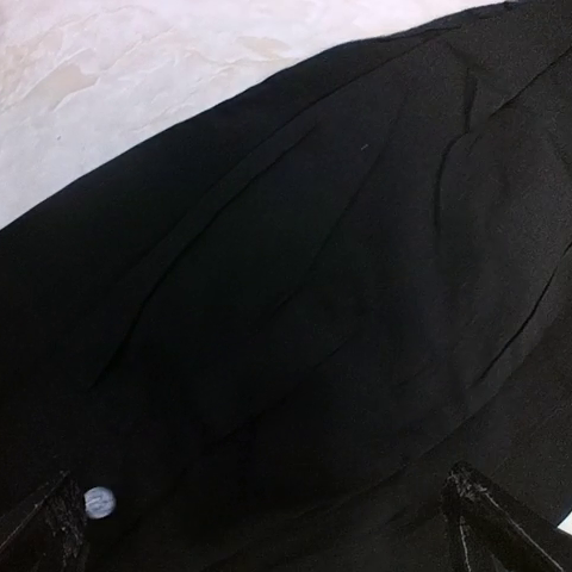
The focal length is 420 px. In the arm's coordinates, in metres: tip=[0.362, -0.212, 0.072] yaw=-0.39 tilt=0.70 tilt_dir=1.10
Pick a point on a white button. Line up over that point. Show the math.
White button: at (98, 499)
Going straight down, the gripper lands at: (252, 457)
Gap right in the picture: about -0.060 m
Gap up in the picture: about -0.019 m
Picture right, in the arm's axes = (cos(yaw), sin(yaw)) = (cos(-0.39), sin(-0.39)) = (0.925, -0.380)
Picture up, in the arm's axes = (-sin(yaw), cos(yaw)) = (0.380, 0.925)
Move = gap right * picture right + gap up * picture up = -0.060 * (0.925, -0.380) + (-0.019) * (0.380, 0.925) = (-0.063, 0.005) m
Goal = tip + move = (0.362, -0.212) + (-0.063, 0.005) = (0.299, -0.207) m
Distance to move = sqrt((-0.063)^2 + 0.005^2) = 0.063 m
Lined up before the move (within 0.02 m)? 0.063 >= 0.02, so no
